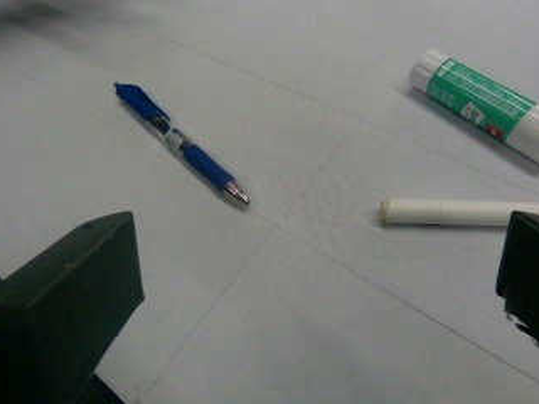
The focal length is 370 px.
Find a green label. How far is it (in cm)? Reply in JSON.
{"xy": [492, 103], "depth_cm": 20.6}
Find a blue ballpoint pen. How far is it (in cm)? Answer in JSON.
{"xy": [181, 145], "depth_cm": 22.7}
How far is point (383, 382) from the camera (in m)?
0.158
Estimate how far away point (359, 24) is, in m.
0.290
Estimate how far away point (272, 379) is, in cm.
16.3
